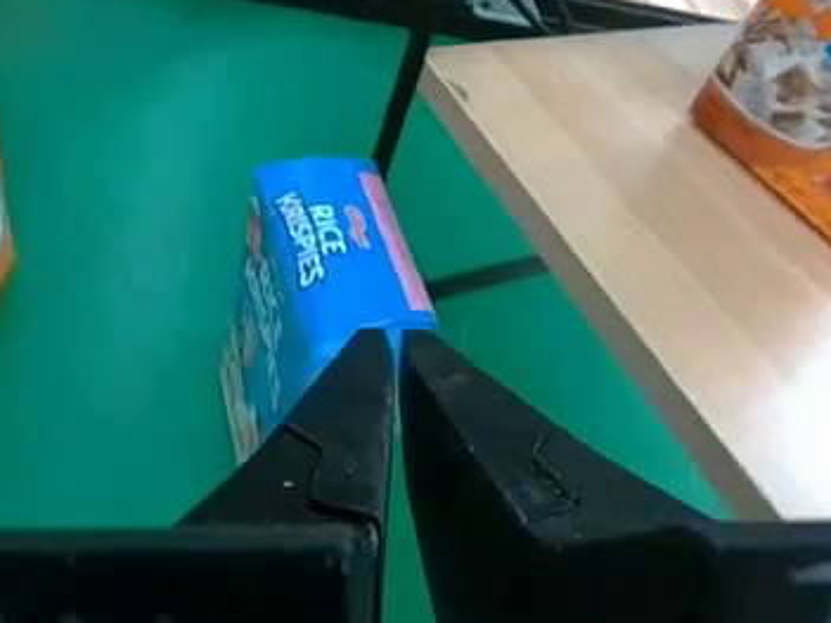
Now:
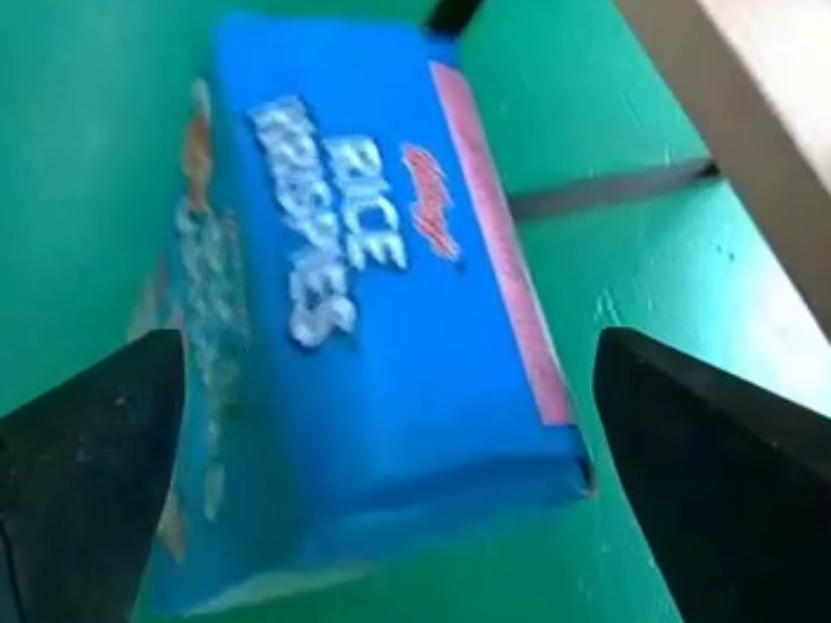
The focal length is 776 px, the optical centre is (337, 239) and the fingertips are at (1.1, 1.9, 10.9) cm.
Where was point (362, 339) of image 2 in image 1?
[327, 280]
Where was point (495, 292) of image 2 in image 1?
[388, 260]
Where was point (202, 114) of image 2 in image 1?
[254, 210]
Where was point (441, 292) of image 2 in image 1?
[362, 261]
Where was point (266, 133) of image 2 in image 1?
[283, 207]
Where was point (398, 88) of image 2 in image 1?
[343, 183]
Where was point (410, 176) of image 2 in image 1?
[348, 218]
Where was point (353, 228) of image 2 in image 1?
[322, 240]
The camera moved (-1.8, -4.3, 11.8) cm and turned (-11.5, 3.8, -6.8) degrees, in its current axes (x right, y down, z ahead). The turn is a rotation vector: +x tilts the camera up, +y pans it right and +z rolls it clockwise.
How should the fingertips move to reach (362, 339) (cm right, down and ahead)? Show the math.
In image 1: (327, 280)
Lens distortion: small
With the camera's turn undone = (327, 280) rotated by (11.5, -3.8, 6.8) degrees = (279, 119)
Disparity in y = 119 − 339 = -220 px
Pixels from centre = 119 − 239 = -120 px
Depth = (focal length × move down − pixels from centre × move ahead) / disparity = (776 × (-4.3) − (-120) × 11.8) / (-220) = (-3336.8 − (-1416)) / (-220) = -1920.8 / (-220) = 8.7 cm
Right of the camera = (x − centre x) × depth / focal length = (362 − 337) × 8.7 / 776 = 0.3 cm
Down from the camera = (y − centre y) × depth / focal length = (339 − 239) × 8.7 / 776 = 1.1 cm
Offset = (right, down, depth) − fingertips = (0.3, 1.1, 8.7) − (1.1, 1.9, 10.9) = (-0.8, -0.8, -2.2) cm
Between the fingers? maybe
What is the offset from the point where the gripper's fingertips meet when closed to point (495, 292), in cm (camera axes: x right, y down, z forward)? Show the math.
In image 1: (388, 260)
Lens distortion: small
With the camera's turn undone = (388, 260) rotated by (11.5, -3.8, 6.8) degrees = (343, 106)
Disparity in y = 106 − 292 = -186 px
Pixels from centre = 106 − 239 = -133 px
Depth = (focal length × move down − pixels from centre × move ahead) / disparity = (776 × (-4.3) − (-133) × 11.8) / (-186) = (-3336.8 − (-1569.4)) / (-186) = -1767.4 / (-186) = 9.5 cm
Right of the camera = (x − centre x) × depth / focal length = (495 − 337) × 9.5 / 776 = 1.9 cm
Down from the camera = (y − centre y) × depth / focal length = (292 − 239) × 9.5 / 776 = 0.6 cm
Offset = (right, down, depth) − fingertips = (1.9, 0.6, 9.5) − (1.1, 1.9, 10.9) = (0.8, -1.3, -1.4) cm
Between the fingers? maybe
